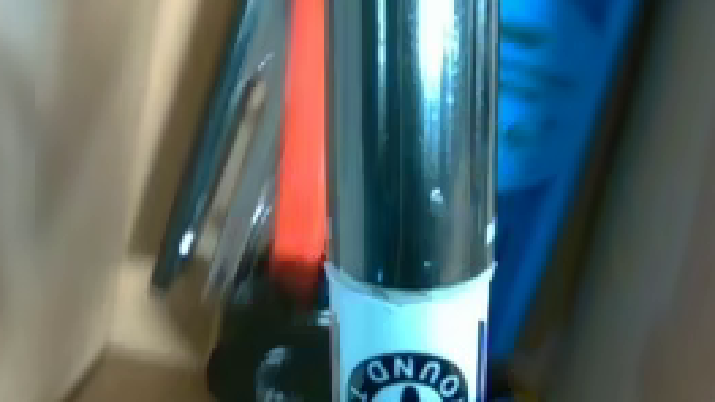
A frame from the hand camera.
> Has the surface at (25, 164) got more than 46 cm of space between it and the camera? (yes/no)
No.
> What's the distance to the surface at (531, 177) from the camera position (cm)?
The surface at (531, 177) sits about 21.5 cm away.
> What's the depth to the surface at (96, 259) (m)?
The camera is 0.241 m from the surface at (96, 259).
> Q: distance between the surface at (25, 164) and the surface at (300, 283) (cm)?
Estimated: 7.8 cm.
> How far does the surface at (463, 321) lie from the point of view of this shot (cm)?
Somewhere near 7.9 cm.
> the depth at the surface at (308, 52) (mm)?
221 mm or so.
